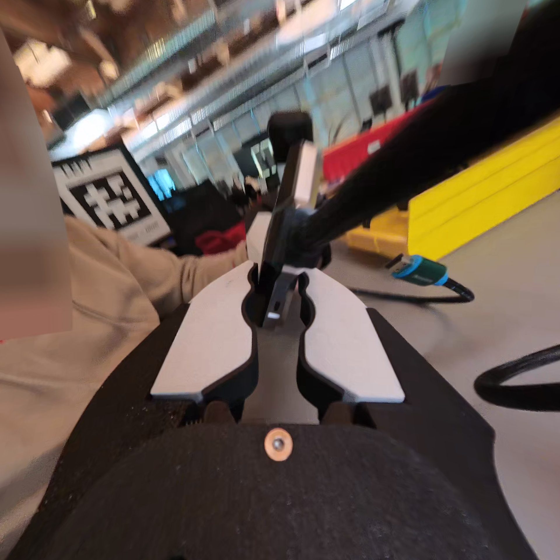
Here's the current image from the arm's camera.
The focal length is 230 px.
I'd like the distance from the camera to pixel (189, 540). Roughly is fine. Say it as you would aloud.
four centimetres
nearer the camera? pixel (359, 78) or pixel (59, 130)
pixel (59, 130)
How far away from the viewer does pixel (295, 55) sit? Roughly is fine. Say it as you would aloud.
four hundred fifty-eight centimetres
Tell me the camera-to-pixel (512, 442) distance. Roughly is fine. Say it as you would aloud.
fourteen centimetres
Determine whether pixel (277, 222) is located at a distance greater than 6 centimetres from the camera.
yes
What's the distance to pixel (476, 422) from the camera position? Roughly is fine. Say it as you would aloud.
fifteen centimetres
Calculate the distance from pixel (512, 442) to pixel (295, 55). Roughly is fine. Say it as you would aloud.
six hundred thirty-one centimetres
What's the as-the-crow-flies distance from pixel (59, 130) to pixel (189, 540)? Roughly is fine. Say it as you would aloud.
five hundred seventeen centimetres
